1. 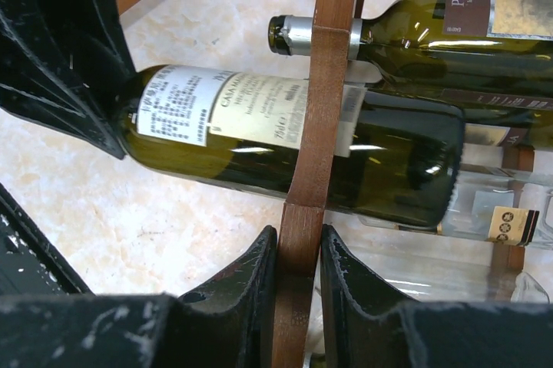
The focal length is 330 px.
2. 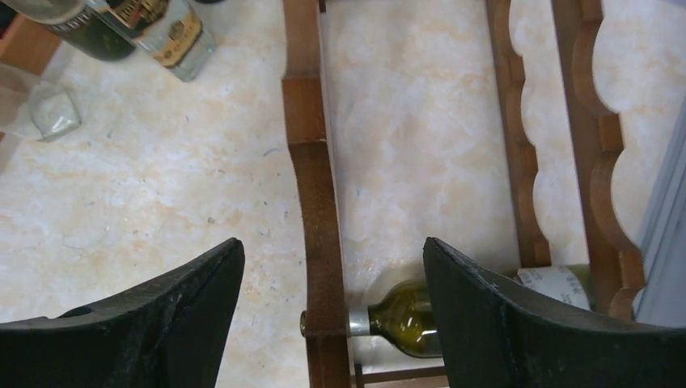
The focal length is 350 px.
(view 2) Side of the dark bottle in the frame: left.
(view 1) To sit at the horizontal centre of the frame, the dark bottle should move left.
